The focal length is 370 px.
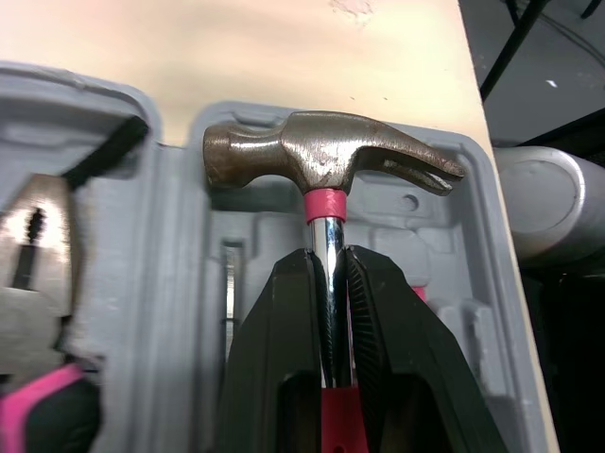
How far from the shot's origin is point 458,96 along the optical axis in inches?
6.95

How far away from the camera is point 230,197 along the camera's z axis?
12.9 centimetres

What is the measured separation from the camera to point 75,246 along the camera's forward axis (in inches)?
4.51

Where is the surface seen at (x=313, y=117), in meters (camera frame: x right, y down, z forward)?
(0.004, -0.033, 0.113)

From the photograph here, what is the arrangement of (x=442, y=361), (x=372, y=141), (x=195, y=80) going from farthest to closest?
(x=195, y=80), (x=372, y=141), (x=442, y=361)

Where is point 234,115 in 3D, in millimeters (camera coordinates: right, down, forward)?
(-24, -41, 136)

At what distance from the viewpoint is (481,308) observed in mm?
133

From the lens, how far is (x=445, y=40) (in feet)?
0.615

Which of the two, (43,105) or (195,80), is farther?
(195,80)

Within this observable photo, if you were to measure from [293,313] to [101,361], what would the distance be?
0.225ft

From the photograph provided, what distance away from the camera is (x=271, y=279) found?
8.2 cm

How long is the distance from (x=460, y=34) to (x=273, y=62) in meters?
0.103

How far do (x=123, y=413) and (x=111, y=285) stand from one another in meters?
0.036

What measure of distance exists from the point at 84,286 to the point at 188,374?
0.041 meters

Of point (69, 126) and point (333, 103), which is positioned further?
point (333, 103)

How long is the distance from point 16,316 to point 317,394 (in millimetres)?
97

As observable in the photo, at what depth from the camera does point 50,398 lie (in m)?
0.097

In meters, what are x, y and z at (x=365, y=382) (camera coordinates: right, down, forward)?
(0.012, 0.030, 0.071)

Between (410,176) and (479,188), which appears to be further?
(479,188)

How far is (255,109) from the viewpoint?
139 mm

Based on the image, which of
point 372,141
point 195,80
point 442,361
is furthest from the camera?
point 195,80

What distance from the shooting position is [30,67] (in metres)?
0.125

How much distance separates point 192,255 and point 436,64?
5.83 inches
